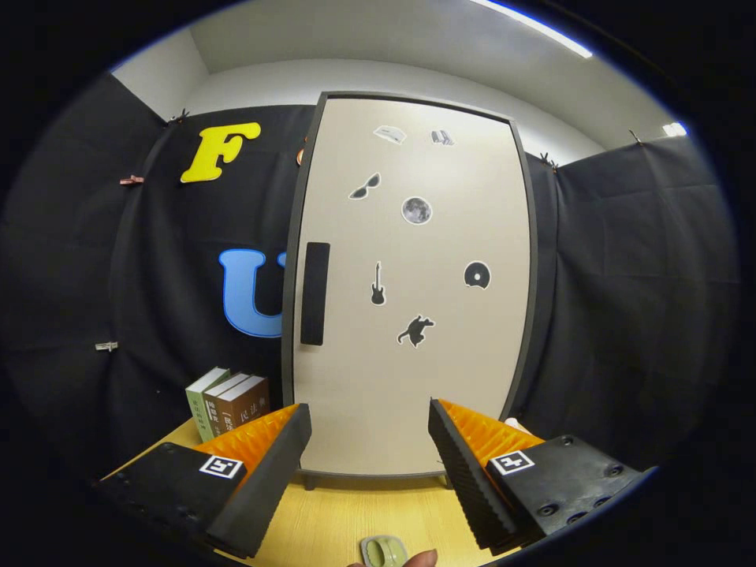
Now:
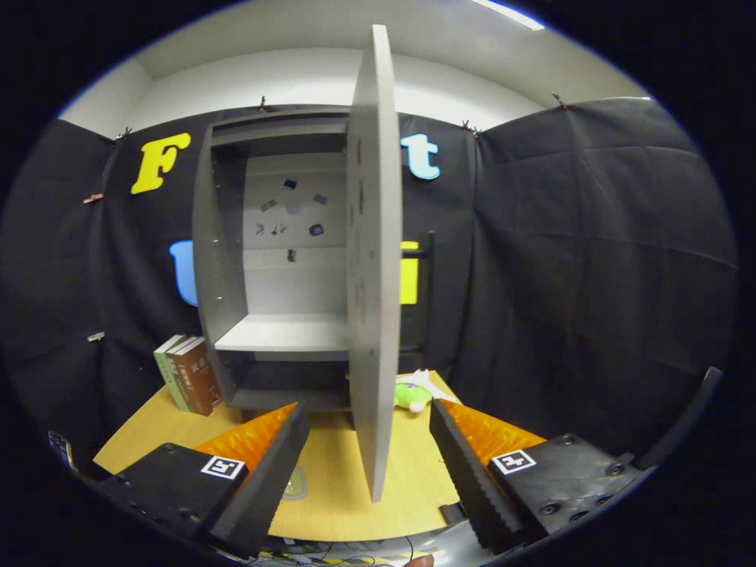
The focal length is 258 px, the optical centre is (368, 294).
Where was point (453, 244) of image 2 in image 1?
[538, 287]
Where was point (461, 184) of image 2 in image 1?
[545, 222]
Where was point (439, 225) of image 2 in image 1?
hidden
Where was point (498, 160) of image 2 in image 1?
[581, 198]
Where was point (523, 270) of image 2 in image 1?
[607, 312]
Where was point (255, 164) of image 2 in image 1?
hidden
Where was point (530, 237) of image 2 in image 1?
[615, 279]
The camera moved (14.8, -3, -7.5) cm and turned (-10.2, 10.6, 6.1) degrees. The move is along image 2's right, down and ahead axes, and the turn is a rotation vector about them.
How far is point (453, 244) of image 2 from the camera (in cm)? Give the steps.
Match in image 1: (538, 287)
Lens distortion: too large to triangulate
Depth ~ 107.1 cm
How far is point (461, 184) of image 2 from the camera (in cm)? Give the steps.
Match in image 1: (545, 222)
Lens distortion: too large to triangulate
Depth ~ 100.4 cm
